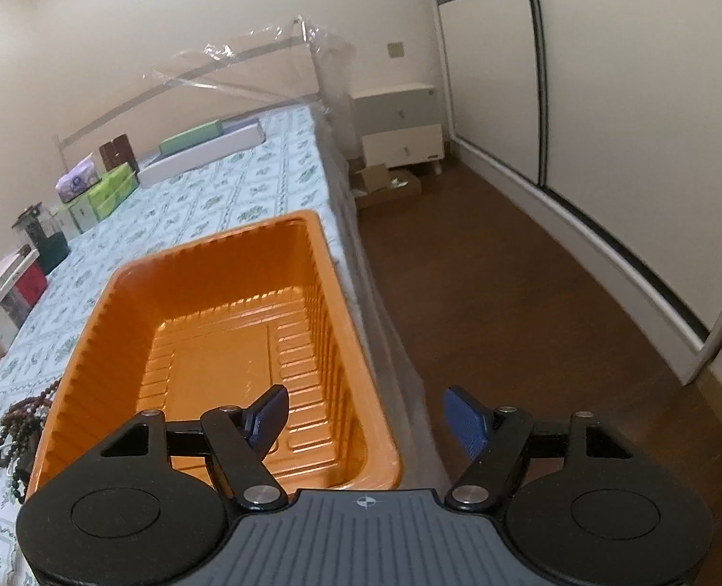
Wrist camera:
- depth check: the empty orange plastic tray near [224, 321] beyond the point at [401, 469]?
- Yes.
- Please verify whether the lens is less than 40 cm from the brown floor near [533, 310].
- No.
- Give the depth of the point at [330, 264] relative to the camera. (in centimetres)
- About 23.7 cm.
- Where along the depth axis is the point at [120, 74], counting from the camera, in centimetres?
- About 136.2 cm.
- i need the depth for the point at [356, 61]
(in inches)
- About 64.8 in.
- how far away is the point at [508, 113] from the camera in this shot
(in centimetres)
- About 125.4 cm.
